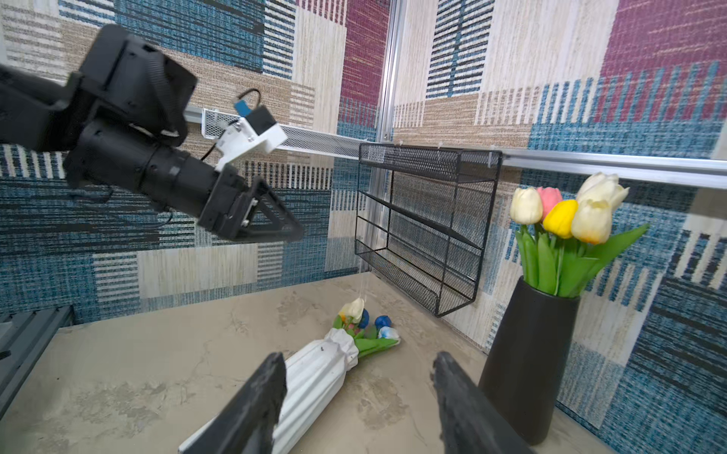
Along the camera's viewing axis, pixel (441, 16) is 62.3 cm out.
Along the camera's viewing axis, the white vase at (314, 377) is 34.3 cm out.
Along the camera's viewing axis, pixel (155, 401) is 36.2 cm out.
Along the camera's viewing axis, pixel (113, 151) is 22.0 cm out.
